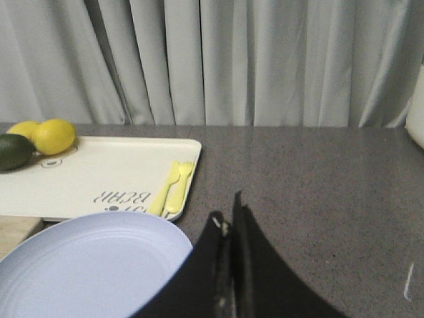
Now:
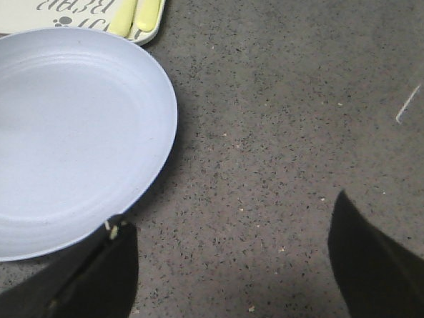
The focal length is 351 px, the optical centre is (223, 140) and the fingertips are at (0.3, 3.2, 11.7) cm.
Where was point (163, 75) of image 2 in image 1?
[187, 241]
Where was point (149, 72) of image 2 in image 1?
[176, 240]
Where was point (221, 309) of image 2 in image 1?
out of view
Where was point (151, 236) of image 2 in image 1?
out of view
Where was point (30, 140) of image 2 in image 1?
[80, 295]
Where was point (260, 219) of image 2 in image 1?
out of view
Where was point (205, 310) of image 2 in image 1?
out of view
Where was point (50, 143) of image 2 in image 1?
[95, 297]
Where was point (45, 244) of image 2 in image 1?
out of view
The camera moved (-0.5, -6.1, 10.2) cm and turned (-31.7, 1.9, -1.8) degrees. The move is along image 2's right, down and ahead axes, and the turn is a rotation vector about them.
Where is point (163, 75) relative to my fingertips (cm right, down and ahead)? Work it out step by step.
Same point in image 1: (187, 241)
Lens distortion: small
With the camera's turn undone = (187, 241) rotated by (31.7, -1.9, 1.8) degrees = (175, 40)
Disparity in y = 40 - 75 = -35 px
Pixels from centre = 40 - 140 = -100 px
Depth = (focal length * move down - pixels from centre * move ahead) / disparity = (351 * (-6.1) - (-100) * 10.2) / (-35) = (-2141.1 - (-1020)) / (-35) = -1121.1 / (-35) = 32.0 cm
Right of the camera = (x - centre x) * depth / focal length = (163 - 223) * 32.0 / 351 = -5.5 cm
Down from the camera = (y - centre y) * depth / focal length = (75 - 140) * 32.0 / 351 = -5.9 cm
From the fingertips = (right, down, depth) - fingertips = (-5.5, -5.9, 32.0) - (0.3, 3.2, 11.7) = (-5.8, -9.1, 20.3) cm
Would the fingertips close on that exact spot? no
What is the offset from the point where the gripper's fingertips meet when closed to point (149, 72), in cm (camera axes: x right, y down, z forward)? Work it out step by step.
Same point in image 1: (176, 240)
Lens distortion: small
With the camera's turn undone = (176, 240) rotated by (31.7, -1.9, 1.8) degrees = (164, 39)
Disparity in y = 39 - 72 = -33 px
Pixels from centre = 39 - 140 = -101 px
Depth = (focal length * move down - pixels from centre * move ahead) / disparity = (351 * (-6.1) - (-101) * 10.2) / (-33) = (-2141.1 - (-1030.2)) / (-33) = -1110.9 / (-33) = 33.7 cm
Right of the camera = (x - centre x) * depth / focal length = (149 - 223) * 33.7 / 351 = -7.1 cm
Down from the camera = (y - centre y) * depth / focal length = (72 - 140) * 33.7 / 351 = -6.5 cm
From the fingertips = (right, down, depth) - fingertips = (-7.1, -6.5, 33.7) - (0.3, 3.2, 11.7) = (-7.4, -9.7, 22.0) cm
Would the fingertips close on that exact spot? no
